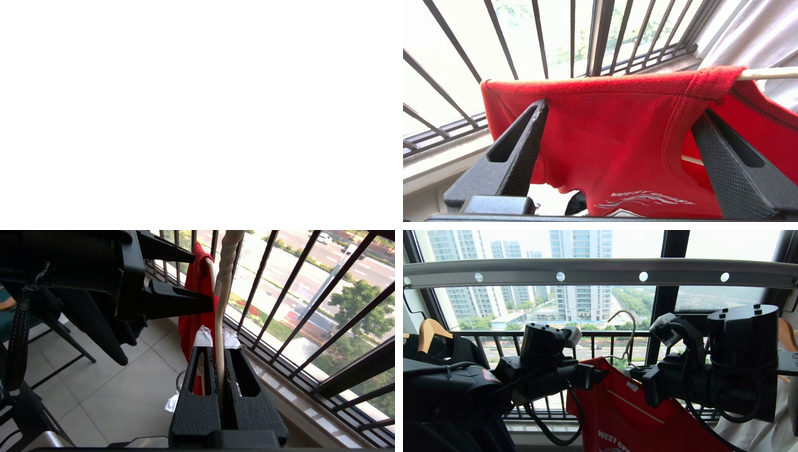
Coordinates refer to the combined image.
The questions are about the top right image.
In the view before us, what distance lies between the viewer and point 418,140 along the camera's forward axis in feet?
3.008

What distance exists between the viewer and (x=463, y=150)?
38.88 inches

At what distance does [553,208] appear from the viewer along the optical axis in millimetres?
856

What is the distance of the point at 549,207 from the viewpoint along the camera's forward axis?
2.807ft

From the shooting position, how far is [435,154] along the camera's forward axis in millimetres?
956
